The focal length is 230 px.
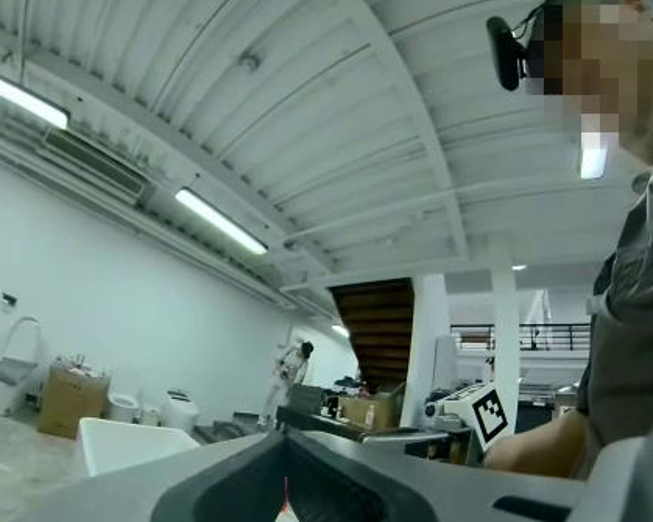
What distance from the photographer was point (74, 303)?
69.72 inches

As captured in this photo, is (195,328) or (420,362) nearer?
(420,362)

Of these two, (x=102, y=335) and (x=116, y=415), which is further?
(x=102, y=335)

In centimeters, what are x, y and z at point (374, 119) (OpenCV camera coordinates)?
(36.5, -101.3, 165.7)

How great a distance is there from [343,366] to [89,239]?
586.8 cm

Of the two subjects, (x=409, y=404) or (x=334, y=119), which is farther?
(x=409, y=404)

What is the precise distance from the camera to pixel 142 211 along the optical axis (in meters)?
2.789

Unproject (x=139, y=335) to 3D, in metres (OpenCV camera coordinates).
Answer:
(-2.431, 0.892, 2.351)

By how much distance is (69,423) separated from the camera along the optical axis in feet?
3.150

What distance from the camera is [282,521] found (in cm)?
59.2

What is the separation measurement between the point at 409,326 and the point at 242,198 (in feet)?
9.531

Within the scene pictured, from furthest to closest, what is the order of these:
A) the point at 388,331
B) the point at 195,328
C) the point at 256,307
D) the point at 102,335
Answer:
the point at 256,307, the point at 388,331, the point at 195,328, the point at 102,335

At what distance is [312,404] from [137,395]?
2.210 m

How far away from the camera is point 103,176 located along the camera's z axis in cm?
189.4

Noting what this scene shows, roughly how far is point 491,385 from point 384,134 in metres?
1.868

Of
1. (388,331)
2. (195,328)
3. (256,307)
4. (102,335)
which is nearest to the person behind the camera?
(102,335)

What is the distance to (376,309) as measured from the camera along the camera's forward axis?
12.064ft

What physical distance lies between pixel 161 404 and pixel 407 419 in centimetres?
314.1

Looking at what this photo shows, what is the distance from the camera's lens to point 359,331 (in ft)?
12.808

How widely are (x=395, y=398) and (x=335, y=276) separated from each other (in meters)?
1.715

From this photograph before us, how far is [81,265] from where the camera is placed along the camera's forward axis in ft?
6.407

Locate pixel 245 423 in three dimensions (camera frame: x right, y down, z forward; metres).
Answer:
(-1.251, 2.626, 3.067)

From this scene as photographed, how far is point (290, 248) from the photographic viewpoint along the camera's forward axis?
2591mm
